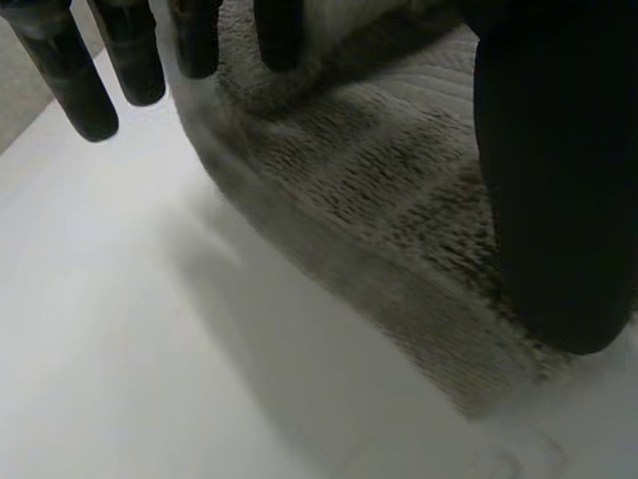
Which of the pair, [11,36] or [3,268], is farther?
[11,36]

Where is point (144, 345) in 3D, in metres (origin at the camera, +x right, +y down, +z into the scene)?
(-0.071, 0.043, 0.203)

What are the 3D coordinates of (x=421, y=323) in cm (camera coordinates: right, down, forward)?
(2.8, 2.3, 14.1)

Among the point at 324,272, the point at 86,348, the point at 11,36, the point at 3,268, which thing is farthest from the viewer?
the point at 11,36

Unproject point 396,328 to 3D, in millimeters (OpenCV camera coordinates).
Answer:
(22, 25, 145)

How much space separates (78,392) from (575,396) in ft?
0.617

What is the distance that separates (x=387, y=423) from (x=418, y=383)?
13 mm

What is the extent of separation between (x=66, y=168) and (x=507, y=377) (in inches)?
14.33

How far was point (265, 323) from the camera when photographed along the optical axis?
0.174 m

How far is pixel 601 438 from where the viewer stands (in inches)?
4.08

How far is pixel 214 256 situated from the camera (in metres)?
0.212

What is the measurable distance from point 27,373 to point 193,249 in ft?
0.354

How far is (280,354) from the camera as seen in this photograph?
0.531ft

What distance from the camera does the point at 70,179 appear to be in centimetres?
36.3

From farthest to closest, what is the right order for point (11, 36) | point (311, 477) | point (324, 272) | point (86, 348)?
point (11, 36)
point (86, 348)
point (324, 272)
point (311, 477)

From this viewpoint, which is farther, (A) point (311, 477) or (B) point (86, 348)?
(B) point (86, 348)

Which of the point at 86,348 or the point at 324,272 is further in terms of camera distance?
the point at 86,348

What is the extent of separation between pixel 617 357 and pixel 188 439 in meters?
0.125

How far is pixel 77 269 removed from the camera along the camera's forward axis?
0.900ft

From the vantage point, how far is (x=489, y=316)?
132mm

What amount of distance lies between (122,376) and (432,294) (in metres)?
0.130

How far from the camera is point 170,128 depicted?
316 millimetres

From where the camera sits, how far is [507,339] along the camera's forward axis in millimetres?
126
